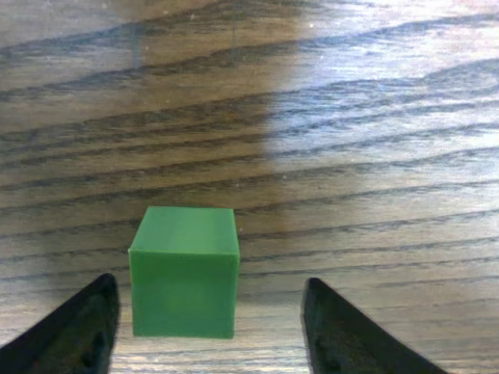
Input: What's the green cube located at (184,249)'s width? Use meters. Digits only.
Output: 0.026
